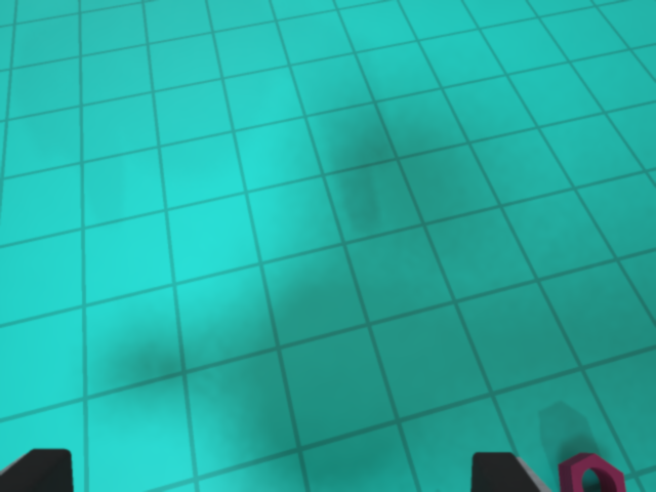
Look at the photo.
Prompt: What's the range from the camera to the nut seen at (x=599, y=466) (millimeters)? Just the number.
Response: 130

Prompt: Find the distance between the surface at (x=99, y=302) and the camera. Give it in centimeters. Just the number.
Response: 16.2

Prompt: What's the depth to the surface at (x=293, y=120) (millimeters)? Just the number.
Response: 199

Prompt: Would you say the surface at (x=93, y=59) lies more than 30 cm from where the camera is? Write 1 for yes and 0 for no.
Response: 0

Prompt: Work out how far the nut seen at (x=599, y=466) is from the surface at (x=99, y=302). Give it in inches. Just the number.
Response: 7.2

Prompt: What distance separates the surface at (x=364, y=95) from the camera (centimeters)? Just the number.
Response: 20.6

